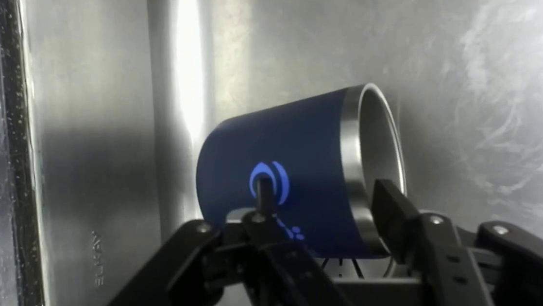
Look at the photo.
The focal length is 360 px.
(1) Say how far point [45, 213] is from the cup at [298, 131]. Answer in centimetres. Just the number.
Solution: 17.8
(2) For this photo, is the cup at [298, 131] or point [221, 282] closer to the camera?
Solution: point [221, 282]
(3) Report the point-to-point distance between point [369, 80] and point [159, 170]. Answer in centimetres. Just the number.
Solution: 18.2
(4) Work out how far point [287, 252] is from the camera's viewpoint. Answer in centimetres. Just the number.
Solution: 9.8
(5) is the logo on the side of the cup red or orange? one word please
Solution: blue
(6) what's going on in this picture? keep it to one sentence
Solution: a dark blue cup with a shiny metal rim is lying on its side in a stainless steel sink, with black gripper fingers reaching around it.
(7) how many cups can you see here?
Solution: there is one cup.
